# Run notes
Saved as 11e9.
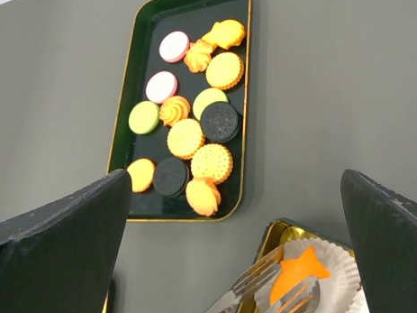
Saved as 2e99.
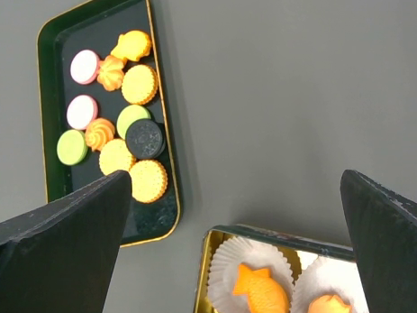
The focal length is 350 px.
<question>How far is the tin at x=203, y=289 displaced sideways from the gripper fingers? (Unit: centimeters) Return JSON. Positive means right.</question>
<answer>{"right_cm": -3.3}</answer>
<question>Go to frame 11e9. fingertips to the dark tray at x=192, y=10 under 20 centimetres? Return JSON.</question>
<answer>{"estimate": false}</answer>
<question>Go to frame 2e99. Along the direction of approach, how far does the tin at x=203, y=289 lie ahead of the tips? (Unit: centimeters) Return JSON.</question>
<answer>{"estimate_cm": 1.6}</answer>
